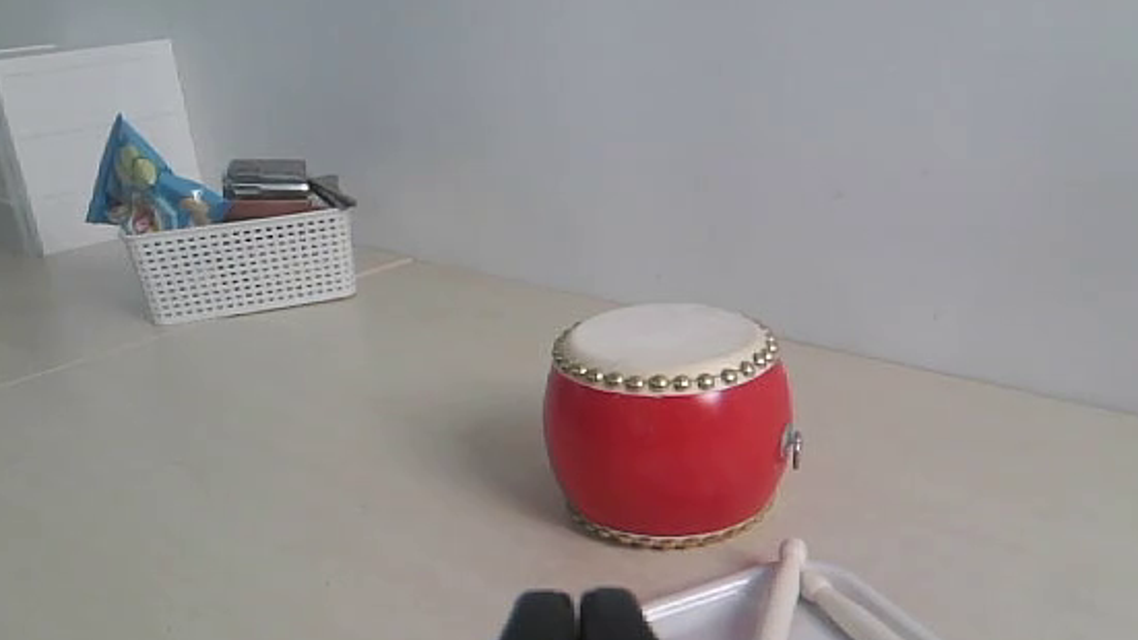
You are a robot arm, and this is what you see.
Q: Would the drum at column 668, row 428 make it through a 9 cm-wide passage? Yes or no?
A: No.
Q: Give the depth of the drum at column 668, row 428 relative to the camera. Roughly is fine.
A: Its depth is about 51 cm.
